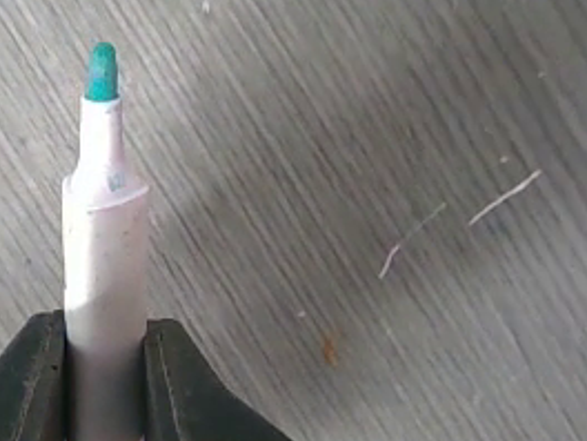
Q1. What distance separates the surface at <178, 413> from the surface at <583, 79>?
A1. about 12.5 cm

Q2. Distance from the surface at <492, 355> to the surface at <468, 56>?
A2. about 6.4 cm

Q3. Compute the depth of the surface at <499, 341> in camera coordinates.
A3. about 20.0 cm

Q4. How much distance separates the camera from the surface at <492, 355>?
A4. about 20.1 cm

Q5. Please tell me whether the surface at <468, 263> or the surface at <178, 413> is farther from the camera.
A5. the surface at <468, 263>

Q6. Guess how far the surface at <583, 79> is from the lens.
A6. about 18.9 cm

